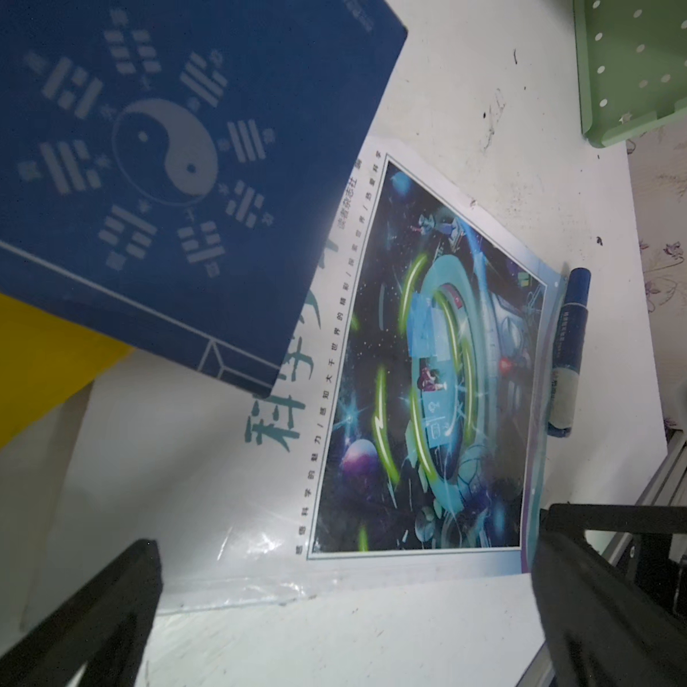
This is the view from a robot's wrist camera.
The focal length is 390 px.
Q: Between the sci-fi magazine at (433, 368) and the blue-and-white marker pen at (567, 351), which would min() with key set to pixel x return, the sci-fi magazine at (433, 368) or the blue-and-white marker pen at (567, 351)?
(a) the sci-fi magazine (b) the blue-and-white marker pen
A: a
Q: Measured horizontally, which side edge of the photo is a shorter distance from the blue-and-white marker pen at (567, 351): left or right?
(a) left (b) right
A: b
